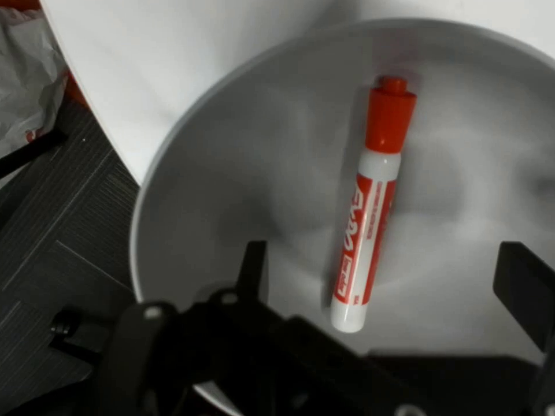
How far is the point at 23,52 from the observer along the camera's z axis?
785 millimetres

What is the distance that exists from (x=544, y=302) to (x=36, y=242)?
3.944 ft

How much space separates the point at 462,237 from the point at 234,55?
13.1cm

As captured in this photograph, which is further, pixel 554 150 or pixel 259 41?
pixel 259 41

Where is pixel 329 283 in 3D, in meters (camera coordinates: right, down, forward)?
(0.025, 0.036, 0.202)

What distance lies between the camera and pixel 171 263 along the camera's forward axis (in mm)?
152

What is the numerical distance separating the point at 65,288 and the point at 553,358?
1259mm

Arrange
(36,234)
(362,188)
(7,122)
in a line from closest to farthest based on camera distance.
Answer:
(362,188), (7,122), (36,234)

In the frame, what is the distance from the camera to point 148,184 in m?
0.13

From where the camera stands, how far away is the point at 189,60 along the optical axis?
0.17 m

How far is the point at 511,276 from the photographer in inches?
5.62

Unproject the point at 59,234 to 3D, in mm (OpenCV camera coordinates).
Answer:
(-543, 66, 1092)

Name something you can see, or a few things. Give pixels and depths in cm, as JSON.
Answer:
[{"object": "grey bowl", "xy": [216, 174], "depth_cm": 15.6}]

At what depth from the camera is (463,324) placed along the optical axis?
190 millimetres

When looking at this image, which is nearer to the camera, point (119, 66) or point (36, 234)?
point (119, 66)

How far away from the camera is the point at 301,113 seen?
0.542 ft

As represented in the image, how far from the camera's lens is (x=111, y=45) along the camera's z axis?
0.572ft

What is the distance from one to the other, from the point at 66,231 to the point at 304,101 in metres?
1.07
